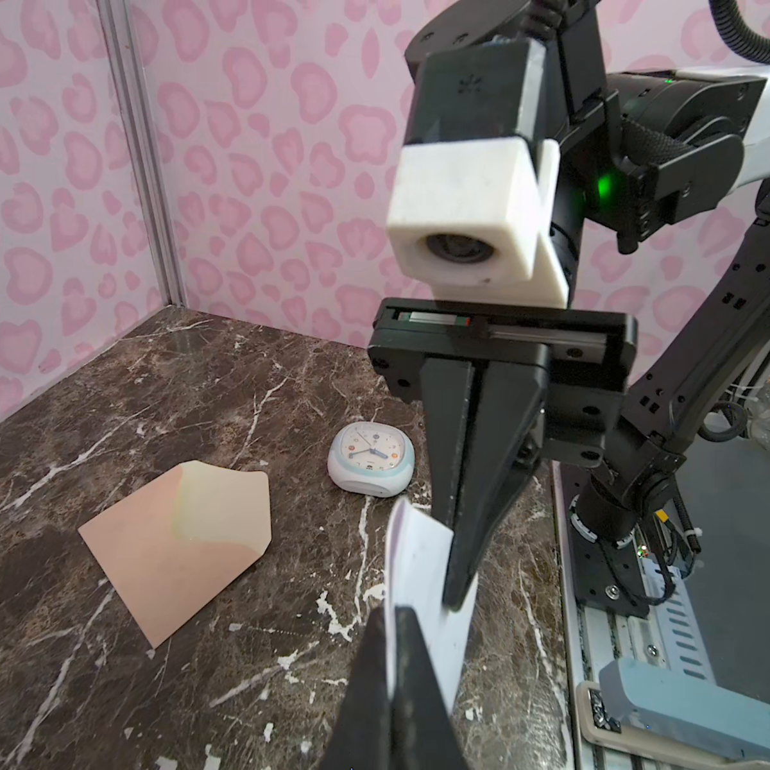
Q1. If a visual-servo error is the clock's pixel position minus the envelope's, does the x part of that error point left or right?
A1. right

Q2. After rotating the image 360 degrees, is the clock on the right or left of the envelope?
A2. right

